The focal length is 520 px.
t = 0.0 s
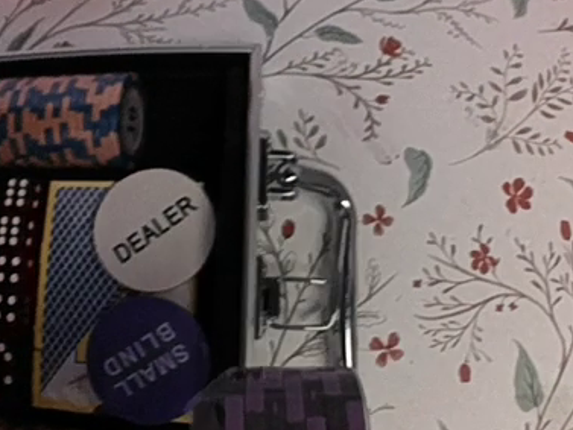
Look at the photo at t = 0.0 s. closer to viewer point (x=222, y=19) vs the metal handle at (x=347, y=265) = the metal handle at (x=347, y=265)
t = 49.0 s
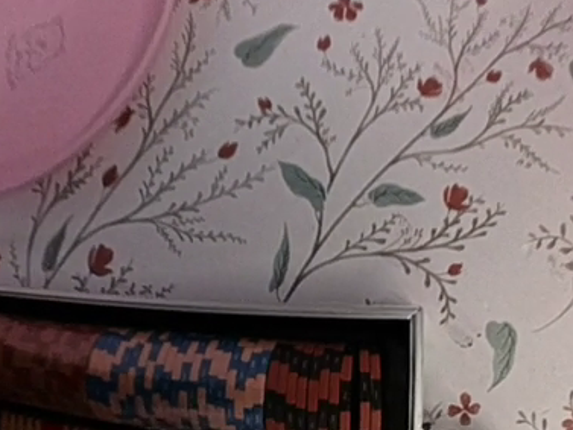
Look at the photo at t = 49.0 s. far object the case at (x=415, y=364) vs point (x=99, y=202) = point (x=99, y=202)
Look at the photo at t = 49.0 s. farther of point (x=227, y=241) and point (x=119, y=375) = point (x=227, y=241)
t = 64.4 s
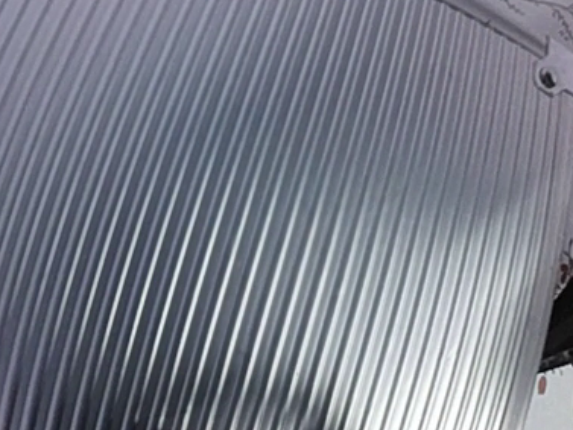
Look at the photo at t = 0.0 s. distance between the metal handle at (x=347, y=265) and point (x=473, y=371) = 7.2 cm
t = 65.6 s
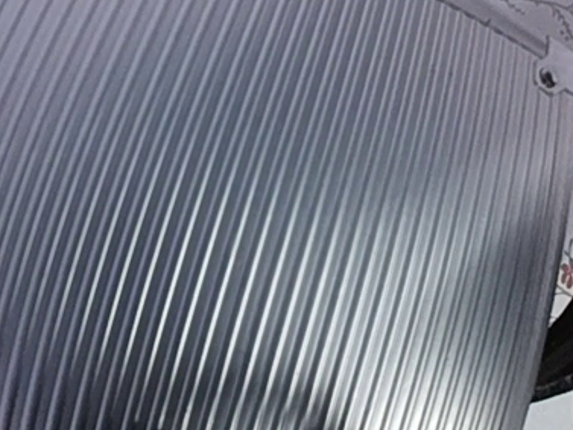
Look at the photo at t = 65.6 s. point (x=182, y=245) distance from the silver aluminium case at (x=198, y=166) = 1.6 cm
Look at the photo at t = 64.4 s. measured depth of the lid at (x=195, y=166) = 10.0 cm
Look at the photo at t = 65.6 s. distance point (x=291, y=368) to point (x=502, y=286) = 5.6 cm
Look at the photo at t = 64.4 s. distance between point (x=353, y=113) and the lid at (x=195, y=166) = 3.6 cm
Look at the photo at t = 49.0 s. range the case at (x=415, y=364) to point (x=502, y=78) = 13.6 cm
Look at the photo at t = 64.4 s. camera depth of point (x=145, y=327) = 9.4 cm
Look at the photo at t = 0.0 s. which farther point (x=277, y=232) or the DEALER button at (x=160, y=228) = point (x=277, y=232)
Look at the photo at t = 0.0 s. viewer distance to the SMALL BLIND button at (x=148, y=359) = 17.5 cm
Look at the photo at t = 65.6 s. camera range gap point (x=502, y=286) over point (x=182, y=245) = 2.0 cm
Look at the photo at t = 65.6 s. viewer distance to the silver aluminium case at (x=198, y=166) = 10.0 cm
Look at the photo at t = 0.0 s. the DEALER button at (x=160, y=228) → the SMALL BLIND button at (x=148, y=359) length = 4.8 cm
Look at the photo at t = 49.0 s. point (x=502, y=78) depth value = 21.9 cm
